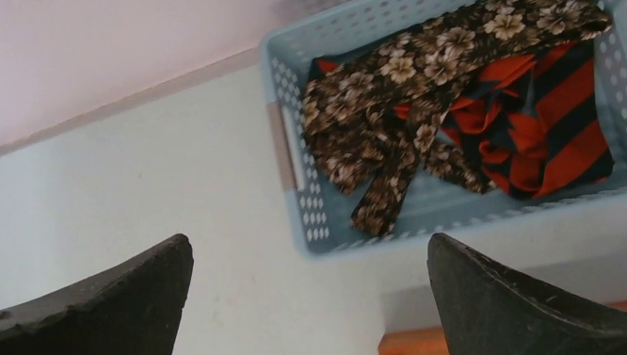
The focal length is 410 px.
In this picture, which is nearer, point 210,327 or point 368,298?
point 368,298

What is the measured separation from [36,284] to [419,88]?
54.2 cm

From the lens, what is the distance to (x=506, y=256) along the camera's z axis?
0.372m

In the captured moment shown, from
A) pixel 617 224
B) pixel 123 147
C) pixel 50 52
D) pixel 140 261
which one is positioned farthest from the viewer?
pixel 123 147

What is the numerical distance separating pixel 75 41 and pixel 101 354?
1.297ft

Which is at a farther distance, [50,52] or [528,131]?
[50,52]

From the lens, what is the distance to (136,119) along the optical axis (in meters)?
0.510

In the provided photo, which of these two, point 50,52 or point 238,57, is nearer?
point 50,52

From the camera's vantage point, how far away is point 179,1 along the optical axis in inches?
14.47

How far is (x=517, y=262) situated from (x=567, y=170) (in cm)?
9.5

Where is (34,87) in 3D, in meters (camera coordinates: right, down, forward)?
(-0.312, -0.101, 0.450)

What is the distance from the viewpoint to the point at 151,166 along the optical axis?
496mm

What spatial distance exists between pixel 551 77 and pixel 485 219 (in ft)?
0.459

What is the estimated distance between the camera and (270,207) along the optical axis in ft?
1.458

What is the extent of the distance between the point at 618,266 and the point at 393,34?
290 millimetres

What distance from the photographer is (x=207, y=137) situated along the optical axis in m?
0.478

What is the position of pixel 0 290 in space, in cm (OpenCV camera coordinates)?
(-43.5, 15.7, 54.6)

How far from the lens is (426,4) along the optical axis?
37.2cm

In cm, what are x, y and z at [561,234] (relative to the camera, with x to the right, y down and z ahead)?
(22.3, 5.2, 36.2)

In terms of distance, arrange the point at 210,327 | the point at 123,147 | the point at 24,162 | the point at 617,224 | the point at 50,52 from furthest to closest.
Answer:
the point at 24,162
the point at 123,147
the point at 210,327
the point at 50,52
the point at 617,224

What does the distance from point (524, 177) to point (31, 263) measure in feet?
1.988

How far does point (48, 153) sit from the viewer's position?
1.795ft

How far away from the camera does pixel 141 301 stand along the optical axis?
104mm
